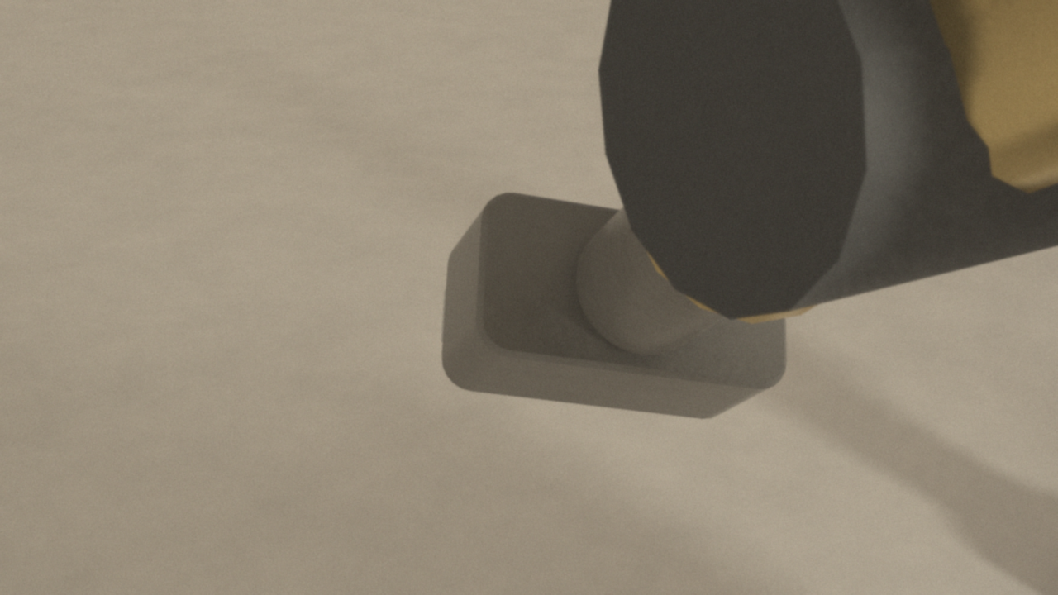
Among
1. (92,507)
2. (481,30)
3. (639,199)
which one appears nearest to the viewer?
(639,199)

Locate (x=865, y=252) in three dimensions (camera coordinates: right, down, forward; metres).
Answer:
(0.064, -0.009, 0.259)

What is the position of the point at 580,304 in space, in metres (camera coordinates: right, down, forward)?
(0.016, 0.002, 0.425)

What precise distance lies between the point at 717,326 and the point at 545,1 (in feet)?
5.670

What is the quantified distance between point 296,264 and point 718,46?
780 mm

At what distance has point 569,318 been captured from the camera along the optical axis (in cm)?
42.2

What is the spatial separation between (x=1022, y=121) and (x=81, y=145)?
1.191m

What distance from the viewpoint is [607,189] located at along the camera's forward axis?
1212mm

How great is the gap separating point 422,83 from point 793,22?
135.2 cm

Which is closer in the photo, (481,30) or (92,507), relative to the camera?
(92,507)

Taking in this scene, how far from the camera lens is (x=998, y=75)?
24.9cm

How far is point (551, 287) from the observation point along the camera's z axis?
1.389 ft

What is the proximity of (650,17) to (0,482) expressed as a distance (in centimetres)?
54.6

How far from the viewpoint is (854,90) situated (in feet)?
0.802

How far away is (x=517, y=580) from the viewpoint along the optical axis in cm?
64.2

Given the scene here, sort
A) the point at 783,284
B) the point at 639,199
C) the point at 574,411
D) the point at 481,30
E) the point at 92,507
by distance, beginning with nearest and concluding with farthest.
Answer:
the point at 783,284, the point at 639,199, the point at 92,507, the point at 574,411, the point at 481,30

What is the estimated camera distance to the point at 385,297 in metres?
0.968

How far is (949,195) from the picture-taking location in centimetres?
26.3

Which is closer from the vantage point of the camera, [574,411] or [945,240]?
[945,240]

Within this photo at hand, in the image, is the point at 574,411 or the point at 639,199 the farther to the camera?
the point at 574,411

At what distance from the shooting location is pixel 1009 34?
24.4 centimetres

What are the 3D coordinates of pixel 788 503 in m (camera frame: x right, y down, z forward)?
(0.134, 0.107, 0.712)

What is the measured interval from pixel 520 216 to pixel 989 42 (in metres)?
0.201
